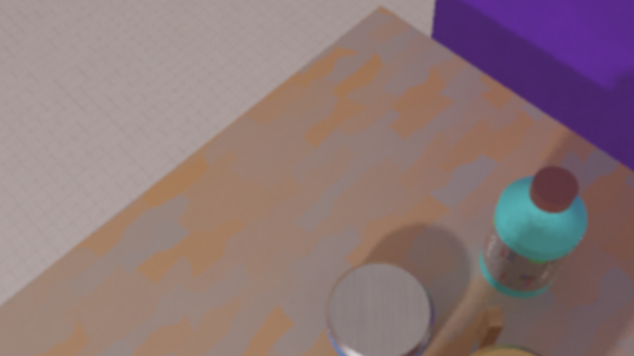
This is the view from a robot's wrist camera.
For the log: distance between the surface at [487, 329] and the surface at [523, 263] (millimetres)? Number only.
55

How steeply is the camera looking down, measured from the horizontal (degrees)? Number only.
59

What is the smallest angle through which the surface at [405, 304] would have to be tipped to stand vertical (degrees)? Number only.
90

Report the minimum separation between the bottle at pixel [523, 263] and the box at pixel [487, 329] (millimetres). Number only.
34

